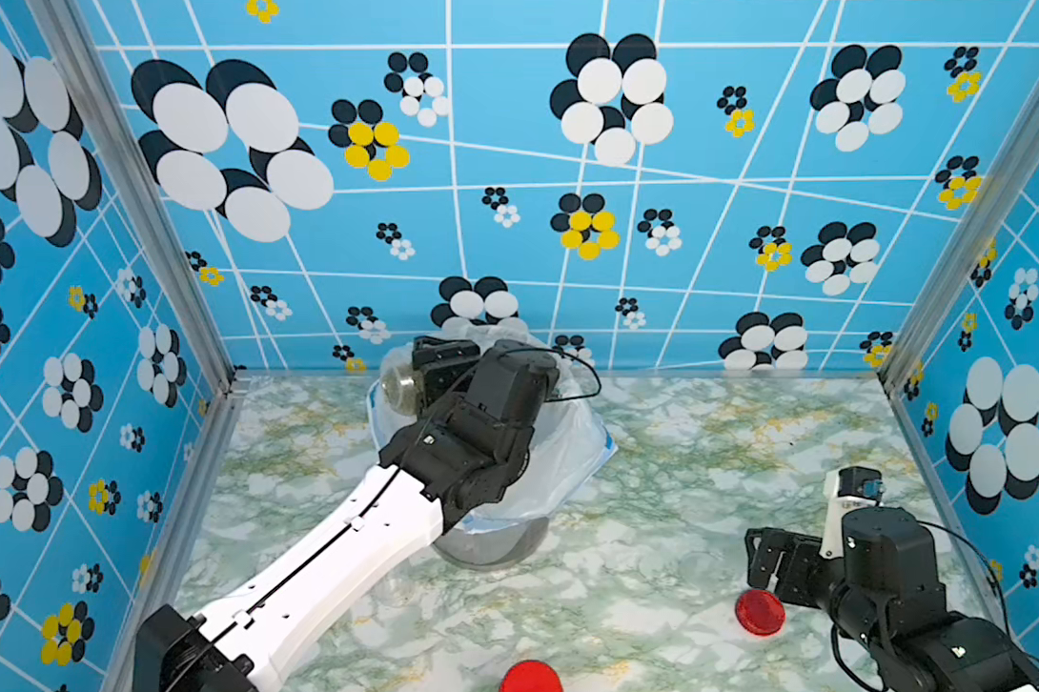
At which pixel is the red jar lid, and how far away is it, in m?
(763, 614), 0.929 m
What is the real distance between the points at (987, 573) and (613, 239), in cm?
74.2
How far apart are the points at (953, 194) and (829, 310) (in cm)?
23.6
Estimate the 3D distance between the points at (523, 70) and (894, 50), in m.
0.454
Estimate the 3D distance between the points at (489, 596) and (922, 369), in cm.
83.0
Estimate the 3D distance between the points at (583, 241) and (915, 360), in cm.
61.8
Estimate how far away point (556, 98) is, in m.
0.908
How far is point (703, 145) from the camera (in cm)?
95.6
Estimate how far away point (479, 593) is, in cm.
96.8
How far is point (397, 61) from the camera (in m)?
0.873
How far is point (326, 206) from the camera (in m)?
1.023
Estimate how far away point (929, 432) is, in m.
1.170
